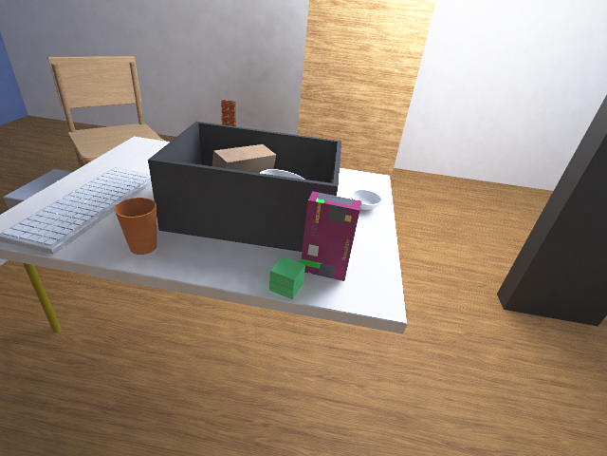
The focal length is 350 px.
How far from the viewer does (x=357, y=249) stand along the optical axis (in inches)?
31.72

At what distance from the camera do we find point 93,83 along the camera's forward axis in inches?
77.67

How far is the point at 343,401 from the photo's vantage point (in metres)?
1.321

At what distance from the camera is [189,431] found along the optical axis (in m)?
1.180

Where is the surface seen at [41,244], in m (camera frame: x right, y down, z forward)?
(-0.516, 0.033, 0.693)

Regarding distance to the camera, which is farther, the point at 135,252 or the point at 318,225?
the point at 135,252

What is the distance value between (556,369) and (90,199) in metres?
1.883

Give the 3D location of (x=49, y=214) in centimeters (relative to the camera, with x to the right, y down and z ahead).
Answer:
(-55.7, -3.0, 77.4)

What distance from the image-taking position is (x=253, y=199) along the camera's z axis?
71.8 cm

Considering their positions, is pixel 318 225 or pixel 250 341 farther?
pixel 250 341

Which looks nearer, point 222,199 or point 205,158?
point 222,199

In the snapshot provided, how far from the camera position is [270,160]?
2.723ft

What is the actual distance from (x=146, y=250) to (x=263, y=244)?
0.782ft

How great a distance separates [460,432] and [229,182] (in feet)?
4.020

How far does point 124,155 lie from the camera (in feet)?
3.599

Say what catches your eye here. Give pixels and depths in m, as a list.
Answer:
- cube [286,277]: 0.633 m
- cup [139,225]: 0.672 m
- box [329,235]: 0.659 m
- bowl [367,199]: 0.993 m

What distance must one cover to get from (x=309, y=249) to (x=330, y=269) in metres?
0.060

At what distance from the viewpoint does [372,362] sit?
58.07 inches
